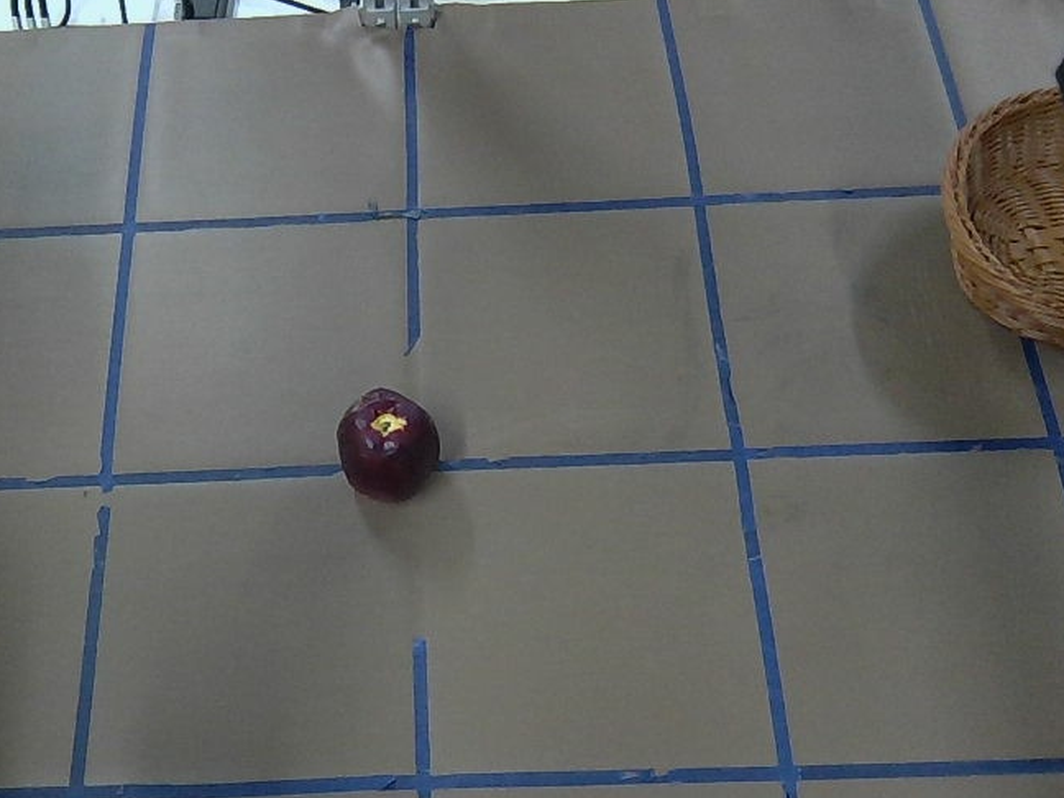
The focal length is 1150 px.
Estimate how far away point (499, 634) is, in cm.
82.7
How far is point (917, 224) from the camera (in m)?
0.947
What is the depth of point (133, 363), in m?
0.941
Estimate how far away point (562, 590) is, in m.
0.837
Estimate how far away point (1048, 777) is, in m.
0.767
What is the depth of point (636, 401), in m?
0.898
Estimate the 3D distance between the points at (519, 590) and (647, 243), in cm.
32.4
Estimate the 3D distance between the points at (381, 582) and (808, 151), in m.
0.530
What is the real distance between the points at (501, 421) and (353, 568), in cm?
16.6
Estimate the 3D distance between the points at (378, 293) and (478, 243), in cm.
9.6
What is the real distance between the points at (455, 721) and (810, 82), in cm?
65.3
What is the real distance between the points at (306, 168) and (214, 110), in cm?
11.1
